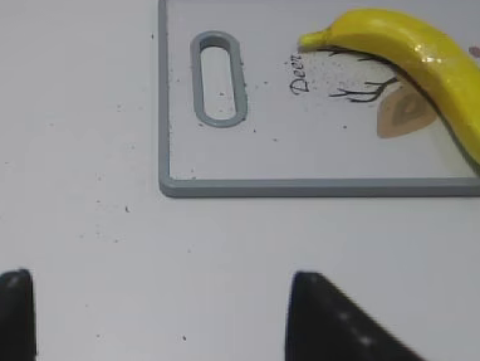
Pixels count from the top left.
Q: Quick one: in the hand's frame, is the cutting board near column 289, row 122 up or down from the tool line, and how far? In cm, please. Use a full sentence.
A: The TCP, moving up or down in the gripper frame to center on the cutting board near column 289, row 122, needs to go 6.4 cm down.
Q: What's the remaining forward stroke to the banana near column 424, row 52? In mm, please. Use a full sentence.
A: The banana near column 424, row 52 lies ahead of the gripper tips, along the gripper axis, by 351 mm.
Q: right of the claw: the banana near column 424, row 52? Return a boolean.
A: true
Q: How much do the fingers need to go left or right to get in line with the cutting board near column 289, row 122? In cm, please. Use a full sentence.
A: Compared with the fingertips, the cutting board near column 289, row 122 sits off to the side by 9.8 cm right.
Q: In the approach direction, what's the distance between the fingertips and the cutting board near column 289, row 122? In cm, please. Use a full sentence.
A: The axial distance from the jaws to the cutting board near column 289, row 122 is 33.1 cm.
